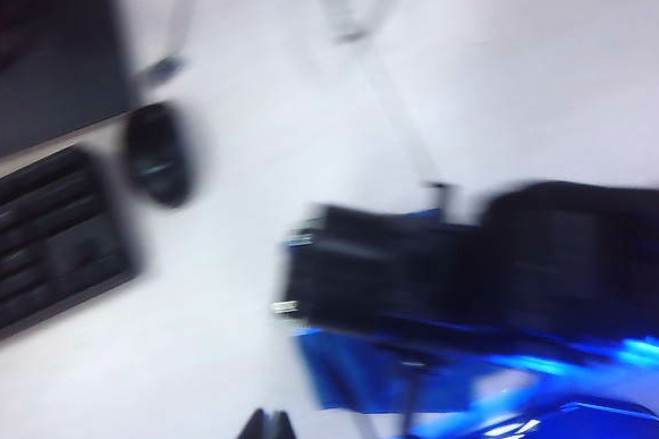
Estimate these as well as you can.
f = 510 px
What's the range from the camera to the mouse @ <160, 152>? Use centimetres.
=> 47.3
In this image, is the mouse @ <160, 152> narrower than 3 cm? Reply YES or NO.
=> NO
